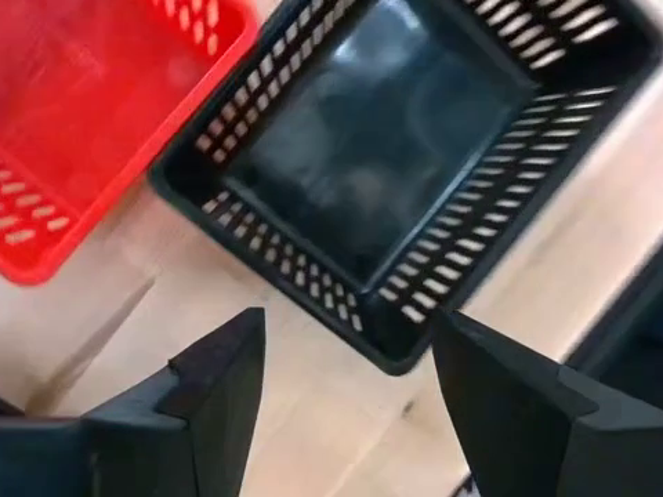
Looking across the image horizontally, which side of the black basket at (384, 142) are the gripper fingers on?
left
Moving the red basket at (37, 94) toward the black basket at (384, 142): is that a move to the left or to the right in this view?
right
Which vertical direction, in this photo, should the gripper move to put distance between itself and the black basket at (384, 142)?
down
